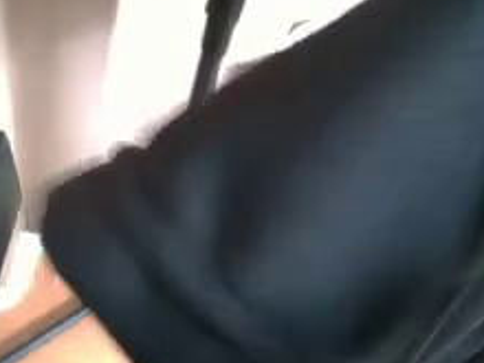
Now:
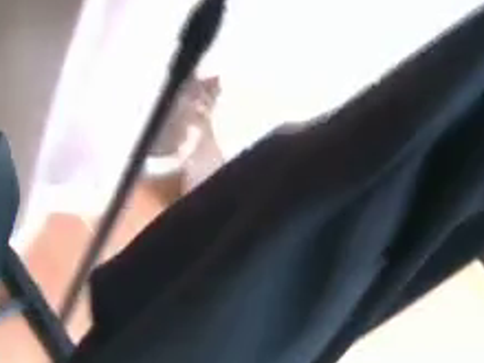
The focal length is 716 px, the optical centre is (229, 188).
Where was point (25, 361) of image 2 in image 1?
out of view
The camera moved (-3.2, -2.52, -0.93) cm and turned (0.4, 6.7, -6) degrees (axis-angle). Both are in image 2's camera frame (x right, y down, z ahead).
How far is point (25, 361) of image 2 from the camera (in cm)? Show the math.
Match in image 1: out of view, so can't triangulate
Depth by eye ≈ 124.7 cm
